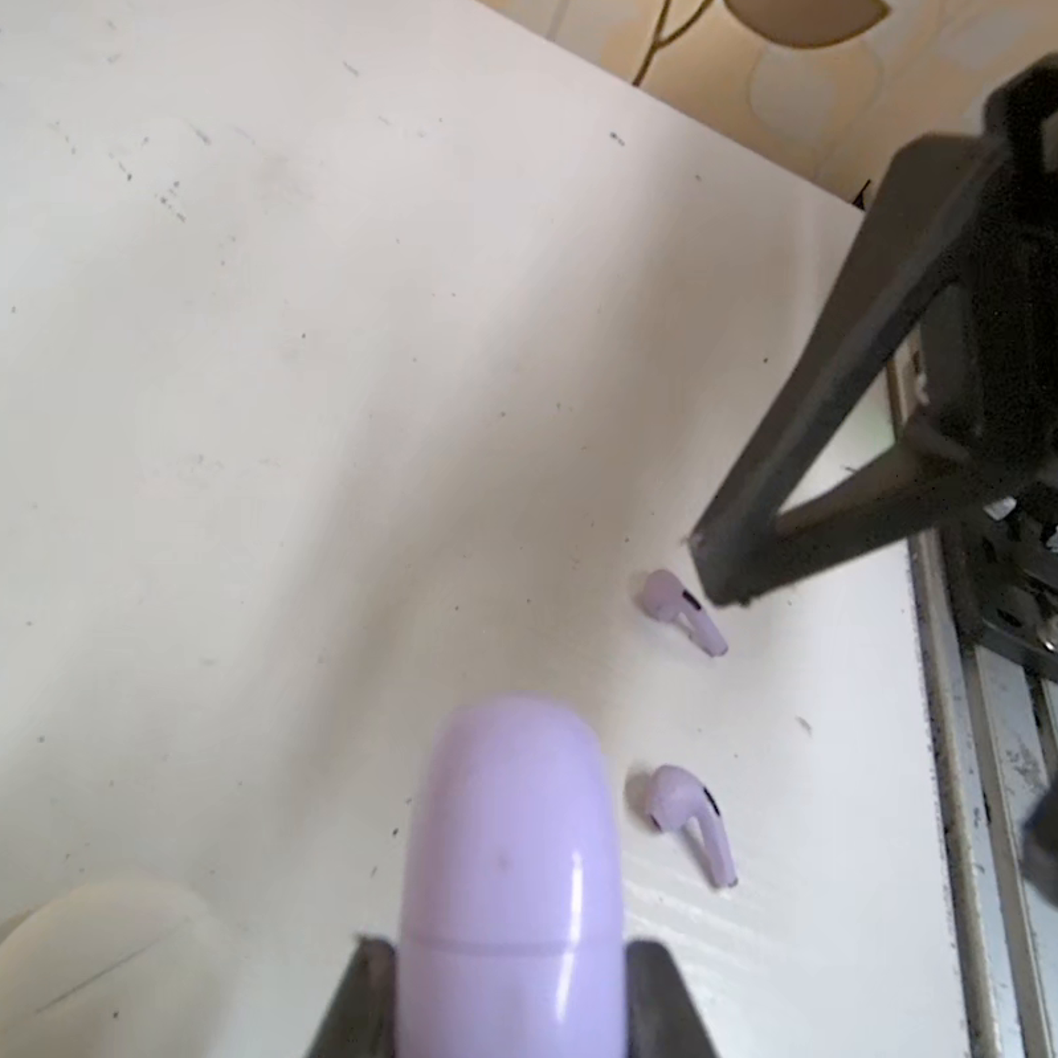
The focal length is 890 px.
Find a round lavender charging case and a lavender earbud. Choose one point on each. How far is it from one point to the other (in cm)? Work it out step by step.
Round lavender charging case: pixel (511, 882), depth ≈ 8.1 cm
Lavender earbud: pixel (679, 800), depth ≈ 23.4 cm
Offset across the image ≈ 6.2 cm
Depth offset = 23.4 - 8.1 = 15.3 cm
Straight-line distance = sqrt(offset across the image^2 + depth offset^2) = sqrt(6.2^2 + 15.3^2) = 16.5 cm
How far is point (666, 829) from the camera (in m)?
0.234
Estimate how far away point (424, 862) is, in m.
0.085
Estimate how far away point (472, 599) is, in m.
0.264
